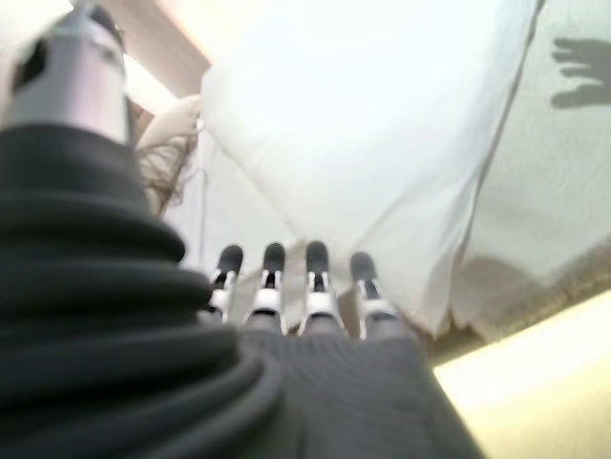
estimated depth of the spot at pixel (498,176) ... 17 inches
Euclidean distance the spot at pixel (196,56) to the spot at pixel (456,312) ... 126 inches
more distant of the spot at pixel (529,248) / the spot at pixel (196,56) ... the spot at pixel (196,56)
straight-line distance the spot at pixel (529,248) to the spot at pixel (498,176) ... 4 inches
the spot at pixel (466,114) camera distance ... 15 inches
